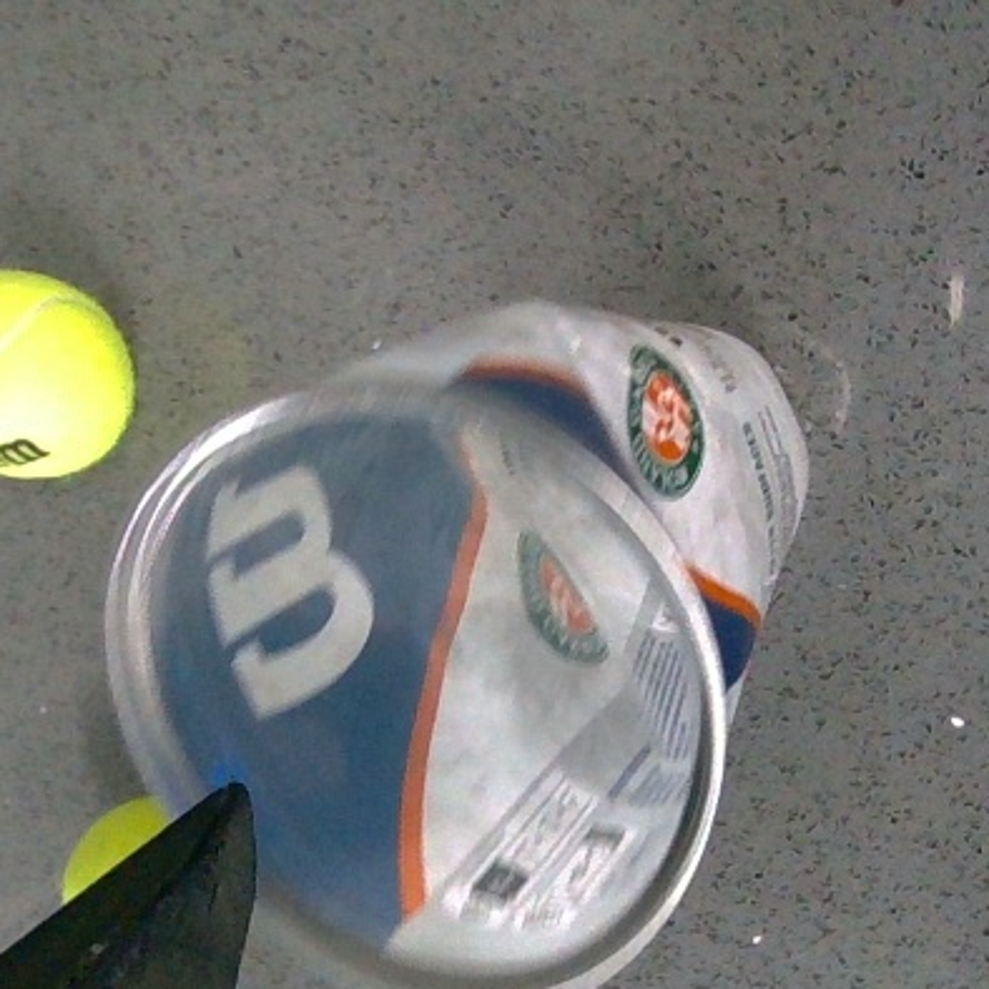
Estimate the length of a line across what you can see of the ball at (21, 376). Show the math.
Real span ≈ 6.5 cm
Edges: (21, 272), (21, 475)
Span in the image = 475 - 272 = 203 px
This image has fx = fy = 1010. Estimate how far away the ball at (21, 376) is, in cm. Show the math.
Depth = focal length * real span / span in the image = 1010 * 6.5 / 203 = 32.3 cm
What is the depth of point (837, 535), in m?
0.29
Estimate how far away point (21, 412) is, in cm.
31.6
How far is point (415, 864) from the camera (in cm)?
13.8
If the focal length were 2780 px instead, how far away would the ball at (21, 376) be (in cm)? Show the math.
Depth = focal length * real span / span in the image = 2780 * 6.5 / 203 = 89.0 cm
